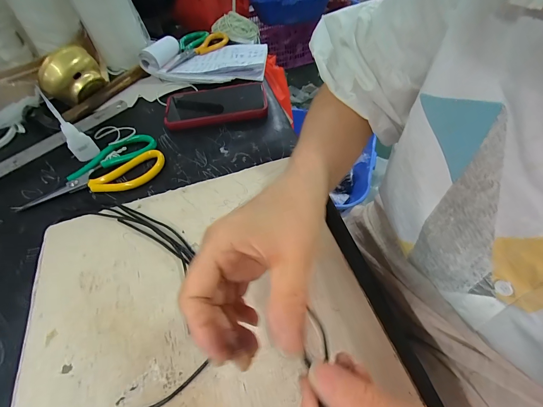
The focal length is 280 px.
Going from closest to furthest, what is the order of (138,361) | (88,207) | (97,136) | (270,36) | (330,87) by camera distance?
(138,361) → (330,87) → (88,207) → (97,136) → (270,36)

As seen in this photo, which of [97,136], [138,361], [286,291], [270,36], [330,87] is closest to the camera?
[286,291]

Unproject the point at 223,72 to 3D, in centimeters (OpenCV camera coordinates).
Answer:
(-8.9, -24.3, 52.0)

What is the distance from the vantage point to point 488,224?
0.222m

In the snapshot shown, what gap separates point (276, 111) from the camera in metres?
0.465

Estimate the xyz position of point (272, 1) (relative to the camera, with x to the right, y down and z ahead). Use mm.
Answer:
(4, -1252, 1748)

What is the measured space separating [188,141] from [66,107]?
26.2cm

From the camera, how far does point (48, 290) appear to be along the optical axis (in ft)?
0.898

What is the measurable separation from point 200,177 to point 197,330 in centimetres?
26.6

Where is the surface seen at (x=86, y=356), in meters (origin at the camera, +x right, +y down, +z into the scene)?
(-0.156, 0.129, 0.237)

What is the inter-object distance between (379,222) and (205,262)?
323 mm

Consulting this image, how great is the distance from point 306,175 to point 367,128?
13.7 cm

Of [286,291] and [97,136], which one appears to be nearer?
[286,291]

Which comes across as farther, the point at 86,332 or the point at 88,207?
the point at 88,207

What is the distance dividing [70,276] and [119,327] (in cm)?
8.4

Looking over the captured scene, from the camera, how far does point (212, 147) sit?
0.424 m

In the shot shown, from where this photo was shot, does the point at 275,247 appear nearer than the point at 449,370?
Yes

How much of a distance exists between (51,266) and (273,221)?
0.268 metres

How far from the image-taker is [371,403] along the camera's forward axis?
126mm

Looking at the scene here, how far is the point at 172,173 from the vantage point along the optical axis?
1.277 ft

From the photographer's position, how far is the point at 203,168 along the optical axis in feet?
1.294

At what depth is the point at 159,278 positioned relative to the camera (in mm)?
276

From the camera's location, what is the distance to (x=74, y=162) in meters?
0.434
